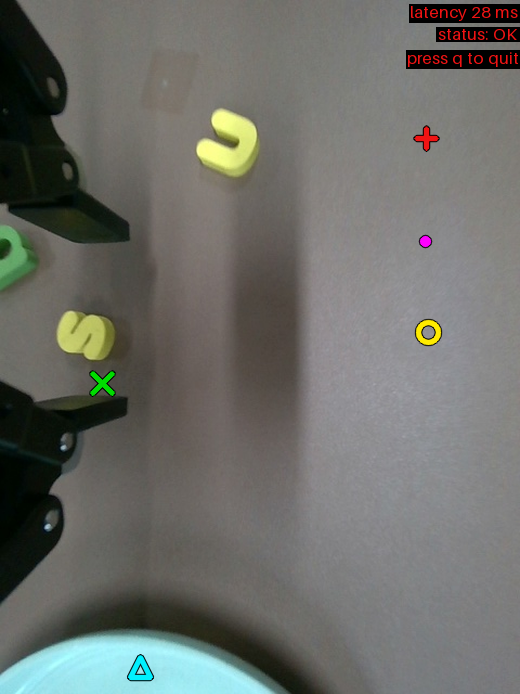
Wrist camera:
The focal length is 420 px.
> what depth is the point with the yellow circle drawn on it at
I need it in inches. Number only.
6.7
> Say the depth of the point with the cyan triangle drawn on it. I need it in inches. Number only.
6.9
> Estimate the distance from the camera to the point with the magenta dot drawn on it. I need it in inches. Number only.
6.8
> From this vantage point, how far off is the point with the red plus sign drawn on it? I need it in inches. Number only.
6.9
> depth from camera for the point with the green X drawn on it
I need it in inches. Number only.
7.7
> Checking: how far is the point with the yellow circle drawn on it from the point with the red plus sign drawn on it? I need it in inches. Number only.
3.2
